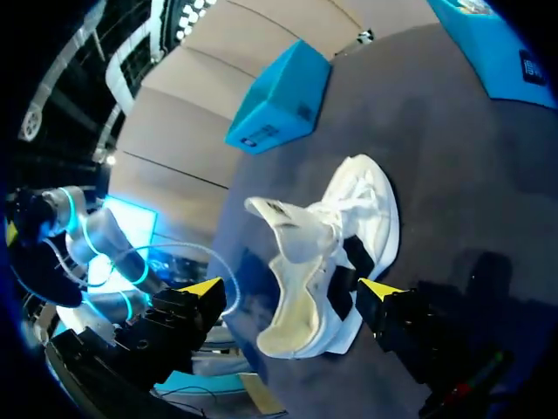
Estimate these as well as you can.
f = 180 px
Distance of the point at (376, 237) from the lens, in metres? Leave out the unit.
0.192
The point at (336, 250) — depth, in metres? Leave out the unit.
0.178
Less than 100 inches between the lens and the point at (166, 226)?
Yes
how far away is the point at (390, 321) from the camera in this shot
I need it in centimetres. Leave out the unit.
6.0
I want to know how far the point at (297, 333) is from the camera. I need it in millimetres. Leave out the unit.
188
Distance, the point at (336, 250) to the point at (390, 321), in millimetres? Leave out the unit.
118
